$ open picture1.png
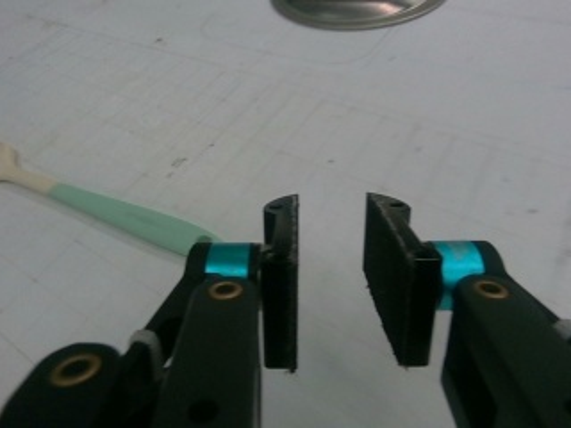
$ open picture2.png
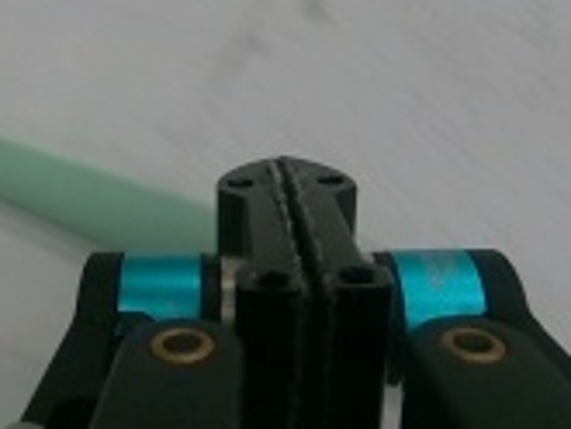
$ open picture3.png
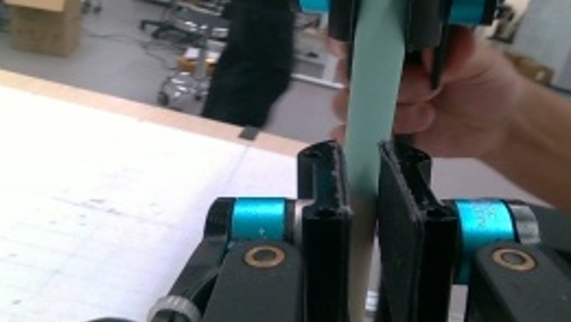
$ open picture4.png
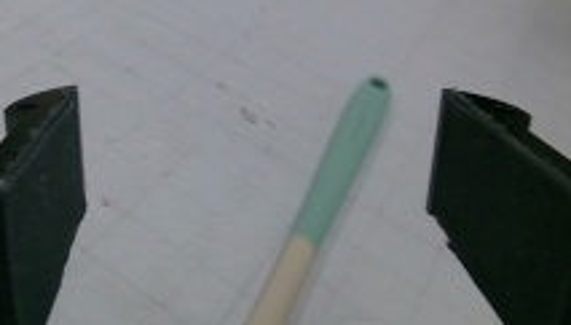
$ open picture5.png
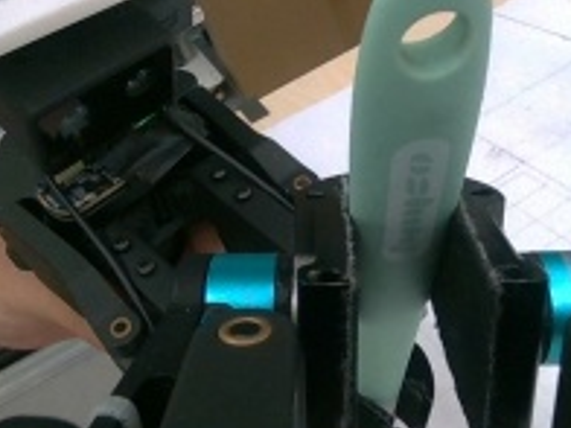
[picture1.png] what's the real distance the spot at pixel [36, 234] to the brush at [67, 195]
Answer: 1 inch.
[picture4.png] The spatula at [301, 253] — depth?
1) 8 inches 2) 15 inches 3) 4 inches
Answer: 1
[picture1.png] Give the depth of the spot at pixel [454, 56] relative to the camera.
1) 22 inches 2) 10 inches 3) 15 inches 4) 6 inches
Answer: 2
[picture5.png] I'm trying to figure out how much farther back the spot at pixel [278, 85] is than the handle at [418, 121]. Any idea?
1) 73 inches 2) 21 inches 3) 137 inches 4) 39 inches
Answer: 1
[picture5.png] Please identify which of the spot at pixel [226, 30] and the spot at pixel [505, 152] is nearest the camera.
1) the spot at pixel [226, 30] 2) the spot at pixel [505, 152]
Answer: 2
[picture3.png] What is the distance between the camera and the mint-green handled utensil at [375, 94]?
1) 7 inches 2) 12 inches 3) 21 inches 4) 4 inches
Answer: 4
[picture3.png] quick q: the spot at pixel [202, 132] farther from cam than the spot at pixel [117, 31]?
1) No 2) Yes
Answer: 1
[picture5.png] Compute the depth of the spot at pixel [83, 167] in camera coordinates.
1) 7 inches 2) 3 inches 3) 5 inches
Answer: 1
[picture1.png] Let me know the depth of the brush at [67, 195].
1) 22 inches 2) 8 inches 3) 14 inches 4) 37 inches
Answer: 2
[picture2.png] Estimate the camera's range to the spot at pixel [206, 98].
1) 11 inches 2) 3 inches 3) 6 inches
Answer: 3
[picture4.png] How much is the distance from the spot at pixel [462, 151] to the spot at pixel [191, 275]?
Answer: 5 inches.
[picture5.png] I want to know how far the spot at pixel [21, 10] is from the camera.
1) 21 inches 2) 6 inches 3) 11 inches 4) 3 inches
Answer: 2
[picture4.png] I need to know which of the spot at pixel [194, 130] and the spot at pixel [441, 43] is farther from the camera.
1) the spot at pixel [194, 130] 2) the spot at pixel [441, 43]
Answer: 2
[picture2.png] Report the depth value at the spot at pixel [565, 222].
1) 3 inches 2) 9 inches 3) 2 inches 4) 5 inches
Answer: 4
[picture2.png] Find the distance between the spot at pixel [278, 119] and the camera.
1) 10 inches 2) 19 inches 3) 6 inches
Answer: 3
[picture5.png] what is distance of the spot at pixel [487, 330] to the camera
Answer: 3 inches.
